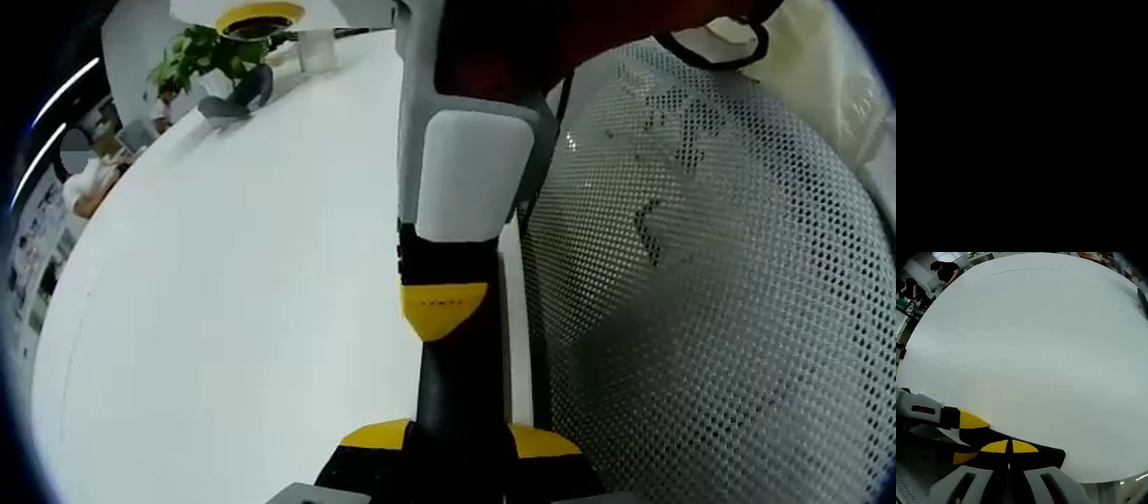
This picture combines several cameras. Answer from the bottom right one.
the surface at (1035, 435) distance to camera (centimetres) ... 12.9
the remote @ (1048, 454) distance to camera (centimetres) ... 10.8
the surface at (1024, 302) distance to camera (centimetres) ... 19.9
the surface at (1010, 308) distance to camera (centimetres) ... 20.1
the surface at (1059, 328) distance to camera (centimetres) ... 16.6
